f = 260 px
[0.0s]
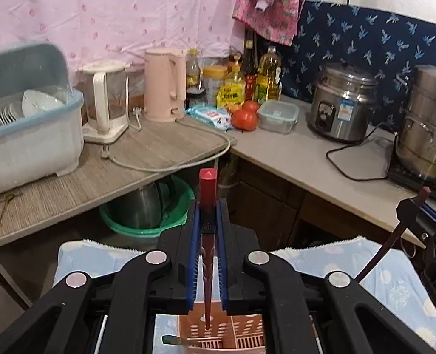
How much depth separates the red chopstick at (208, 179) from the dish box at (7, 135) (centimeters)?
29.1 centimetres farther.
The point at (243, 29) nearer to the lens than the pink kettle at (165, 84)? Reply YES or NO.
NO
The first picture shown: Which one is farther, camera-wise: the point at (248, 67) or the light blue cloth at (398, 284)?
The point at (248, 67) is the more distant one.
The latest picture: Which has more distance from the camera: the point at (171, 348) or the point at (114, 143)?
The point at (114, 143) is the farther one.
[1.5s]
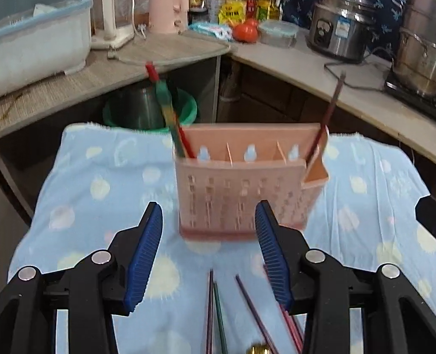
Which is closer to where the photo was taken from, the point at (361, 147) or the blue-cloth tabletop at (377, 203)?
The blue-cloth tabletop at (377, 203).
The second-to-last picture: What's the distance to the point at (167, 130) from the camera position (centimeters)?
That's 82.3 centimetres.
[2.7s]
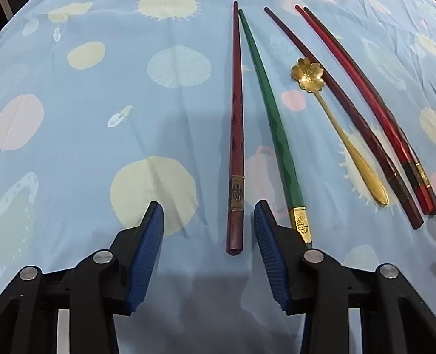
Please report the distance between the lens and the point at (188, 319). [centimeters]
It's about 10.7 centimetres away.
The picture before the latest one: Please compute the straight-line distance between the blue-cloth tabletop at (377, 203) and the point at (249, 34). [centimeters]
I'd say 74.4 centimetres.
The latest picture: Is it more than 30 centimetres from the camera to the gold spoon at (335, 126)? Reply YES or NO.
NO
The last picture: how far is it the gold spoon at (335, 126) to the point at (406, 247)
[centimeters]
Just about 9.5 centimetres.
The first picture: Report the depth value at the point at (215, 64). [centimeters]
113.0 centimetres from the camera.
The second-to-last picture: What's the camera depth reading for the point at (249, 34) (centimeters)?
I'd say 84.9 centimetres.
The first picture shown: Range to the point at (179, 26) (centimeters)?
About 90.6 centimetres from the camera.
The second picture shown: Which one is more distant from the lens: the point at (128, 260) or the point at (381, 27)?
My answer is the point at (381, 27).
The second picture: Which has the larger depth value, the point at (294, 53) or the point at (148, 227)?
The point at (294, 53), it's more distant.
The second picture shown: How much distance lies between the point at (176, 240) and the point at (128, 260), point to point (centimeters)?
I'd say 27.6 centimetres.
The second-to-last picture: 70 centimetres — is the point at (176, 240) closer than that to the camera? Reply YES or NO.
YES
